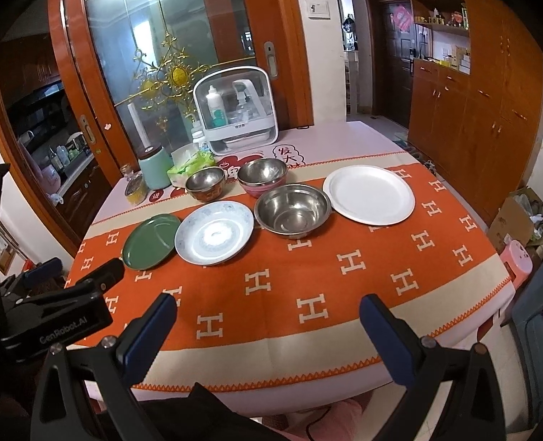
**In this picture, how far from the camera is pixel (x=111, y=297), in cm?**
about 38.0 cm

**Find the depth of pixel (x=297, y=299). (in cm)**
about 34.2 cm

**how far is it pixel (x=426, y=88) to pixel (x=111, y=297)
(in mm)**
about 2543 mm

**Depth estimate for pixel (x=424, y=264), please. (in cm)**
about 33.9 cm

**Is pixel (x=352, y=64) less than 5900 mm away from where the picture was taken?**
yes

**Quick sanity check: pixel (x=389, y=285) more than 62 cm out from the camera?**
no

